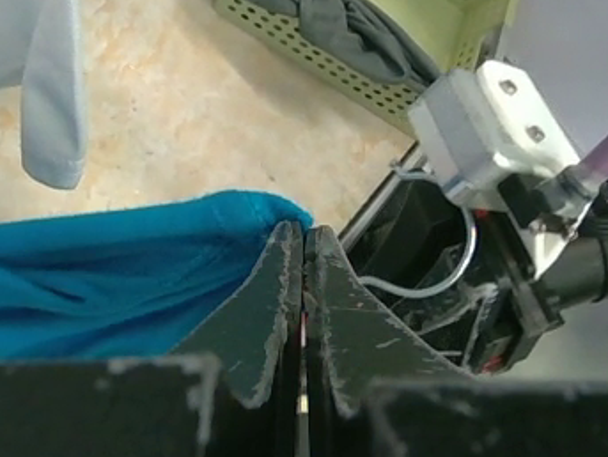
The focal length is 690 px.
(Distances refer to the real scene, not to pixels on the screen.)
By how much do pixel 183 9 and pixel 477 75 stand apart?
47.8 centimetres

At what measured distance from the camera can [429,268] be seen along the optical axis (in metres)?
0.29

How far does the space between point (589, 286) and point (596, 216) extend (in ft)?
0.09

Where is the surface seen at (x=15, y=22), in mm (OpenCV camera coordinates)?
(-112, -80, 260)

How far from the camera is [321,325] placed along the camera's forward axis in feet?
0.31

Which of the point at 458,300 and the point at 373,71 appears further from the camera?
the point at 373,71

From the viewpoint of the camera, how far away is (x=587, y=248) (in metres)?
0.28

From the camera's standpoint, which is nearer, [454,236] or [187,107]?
[454,236]

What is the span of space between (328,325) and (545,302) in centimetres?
18.5

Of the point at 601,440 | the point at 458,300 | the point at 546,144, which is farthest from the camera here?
the point at 458,300

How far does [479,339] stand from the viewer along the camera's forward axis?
30.1 centimetres

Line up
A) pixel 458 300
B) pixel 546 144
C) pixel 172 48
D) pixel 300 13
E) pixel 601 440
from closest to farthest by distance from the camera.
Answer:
pixel 601 440, pixel 546 144, pixel 458 300, pixel 300 13, pixel 172 48

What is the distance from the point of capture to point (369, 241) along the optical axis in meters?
0.67

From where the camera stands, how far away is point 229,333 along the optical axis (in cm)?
9.1

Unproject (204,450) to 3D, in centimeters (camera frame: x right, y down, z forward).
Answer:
(-0.5, 1.2, 3.8)

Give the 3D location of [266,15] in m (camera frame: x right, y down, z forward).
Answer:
(-0.035, -0.199, 0.628)

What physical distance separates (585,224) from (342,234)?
41.1cm

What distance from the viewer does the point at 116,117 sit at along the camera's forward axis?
0.59 meters

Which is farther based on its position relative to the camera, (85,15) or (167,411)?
(85,15)

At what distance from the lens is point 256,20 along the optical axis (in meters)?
0.64

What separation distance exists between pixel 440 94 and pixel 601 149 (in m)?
0.05

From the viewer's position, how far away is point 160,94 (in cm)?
61.5

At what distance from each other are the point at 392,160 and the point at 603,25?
0.27 meters
